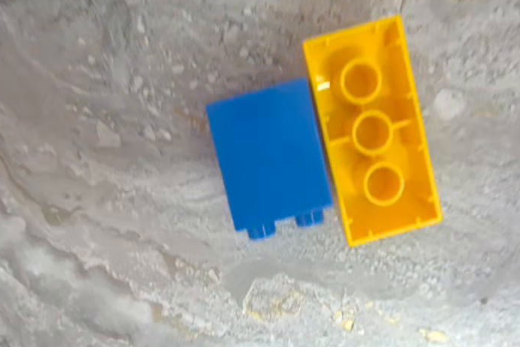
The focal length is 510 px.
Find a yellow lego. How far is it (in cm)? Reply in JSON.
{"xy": [360, 73], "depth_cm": 16.4}
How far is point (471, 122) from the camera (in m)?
0.186
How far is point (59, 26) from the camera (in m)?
0.181
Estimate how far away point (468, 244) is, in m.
0.191
